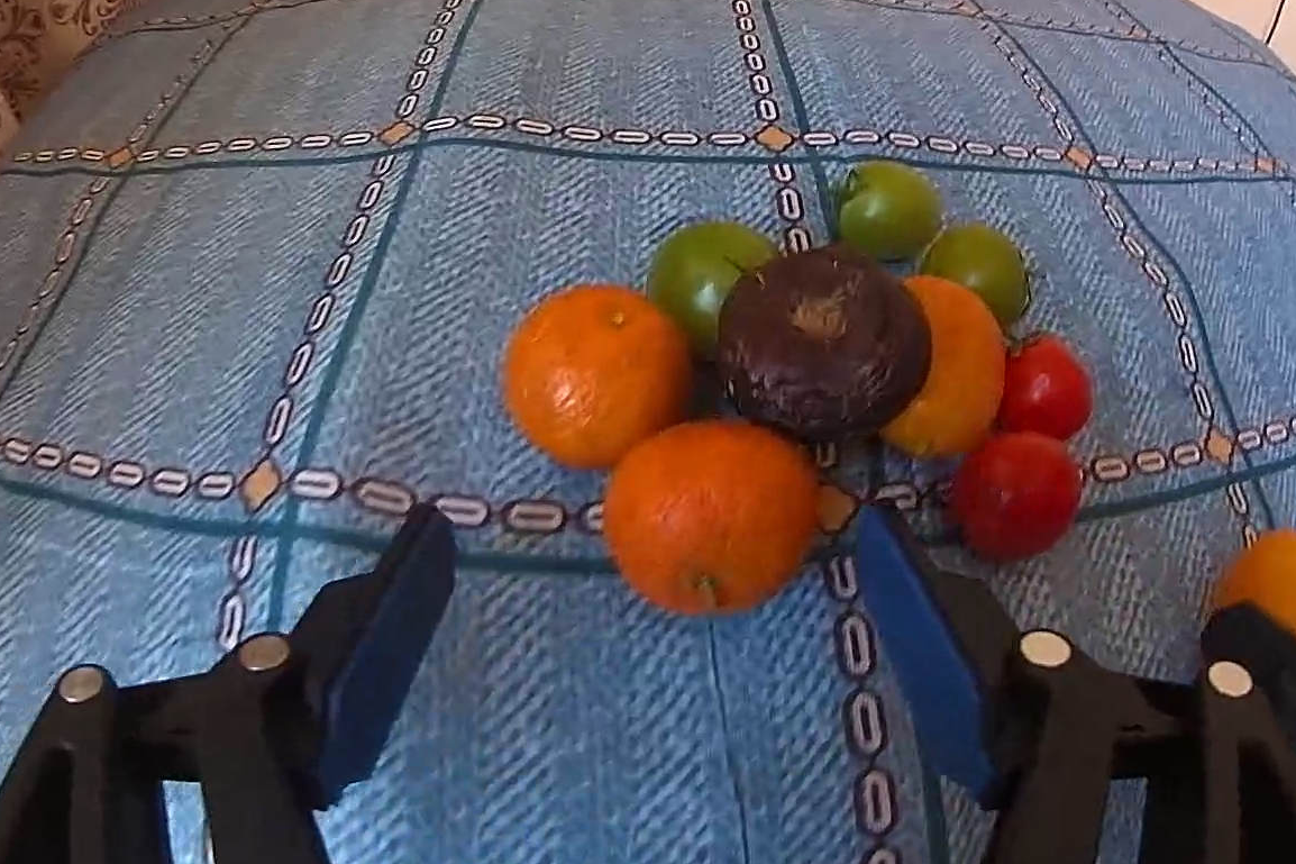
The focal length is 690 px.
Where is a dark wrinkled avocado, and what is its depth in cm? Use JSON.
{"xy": [820, 336], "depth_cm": 12.2}
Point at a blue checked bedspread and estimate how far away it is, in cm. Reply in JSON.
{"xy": [215, 326], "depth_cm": 16.4}
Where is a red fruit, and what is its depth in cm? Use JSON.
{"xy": [1013, 499], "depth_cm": 12.4}
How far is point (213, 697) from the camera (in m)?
0.060
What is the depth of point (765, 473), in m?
0.112
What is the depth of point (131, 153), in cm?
21.3
